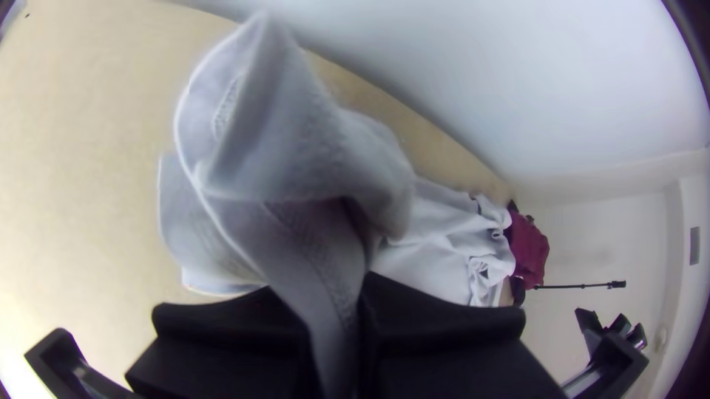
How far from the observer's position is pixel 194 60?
0.161 meters

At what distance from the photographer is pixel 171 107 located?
0.150 meters

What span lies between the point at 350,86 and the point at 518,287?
0.753 m

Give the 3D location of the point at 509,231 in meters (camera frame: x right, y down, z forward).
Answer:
(0.461, 0.073, 0.569)

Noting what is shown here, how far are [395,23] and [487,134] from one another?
41.8 cm

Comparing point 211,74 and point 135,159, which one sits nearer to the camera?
point 135,159

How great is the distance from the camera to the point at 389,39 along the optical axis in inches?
12.27

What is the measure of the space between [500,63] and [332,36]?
10.98 inches

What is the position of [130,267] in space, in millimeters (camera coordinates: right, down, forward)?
(-135, 41, 123)

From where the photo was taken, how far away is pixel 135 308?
0.393ft

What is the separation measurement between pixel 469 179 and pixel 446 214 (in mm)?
175

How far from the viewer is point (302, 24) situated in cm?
28.3

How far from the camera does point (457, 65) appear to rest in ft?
1.130

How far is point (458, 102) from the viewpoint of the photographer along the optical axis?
17.72 inches

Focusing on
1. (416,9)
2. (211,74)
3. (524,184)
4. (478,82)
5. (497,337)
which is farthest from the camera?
(524,184)

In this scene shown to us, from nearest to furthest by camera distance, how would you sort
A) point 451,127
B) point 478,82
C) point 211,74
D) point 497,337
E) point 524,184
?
1. point 497,337
2. point 211,74
3. point 478,82
4. point 451,127
5. point 524,184

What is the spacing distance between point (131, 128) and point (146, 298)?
11.7cm

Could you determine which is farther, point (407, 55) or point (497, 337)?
point (407, 55)

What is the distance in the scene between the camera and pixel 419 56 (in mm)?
340

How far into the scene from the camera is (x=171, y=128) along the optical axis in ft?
0.490

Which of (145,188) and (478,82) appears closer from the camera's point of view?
(145,188)

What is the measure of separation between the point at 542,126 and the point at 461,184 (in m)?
0.338

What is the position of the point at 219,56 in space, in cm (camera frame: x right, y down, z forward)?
(-9.7, -12.2, 16.9)
